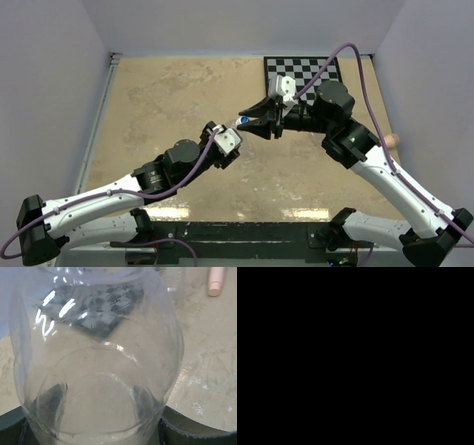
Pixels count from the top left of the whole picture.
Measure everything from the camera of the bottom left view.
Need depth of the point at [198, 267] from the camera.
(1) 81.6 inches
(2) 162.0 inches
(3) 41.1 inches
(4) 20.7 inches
(4) 20.7 inches
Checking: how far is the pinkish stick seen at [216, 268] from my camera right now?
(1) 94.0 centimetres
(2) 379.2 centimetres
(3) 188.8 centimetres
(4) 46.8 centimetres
(4) 46.8 centimetres
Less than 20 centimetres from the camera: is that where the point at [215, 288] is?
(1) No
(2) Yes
(1) No
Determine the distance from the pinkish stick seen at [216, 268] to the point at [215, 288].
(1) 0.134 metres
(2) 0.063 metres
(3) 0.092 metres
(2) 0.063 metres
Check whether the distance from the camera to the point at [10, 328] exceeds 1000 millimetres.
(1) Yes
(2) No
(2) No
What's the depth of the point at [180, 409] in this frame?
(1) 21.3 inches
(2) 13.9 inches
(2) 13.9 inches
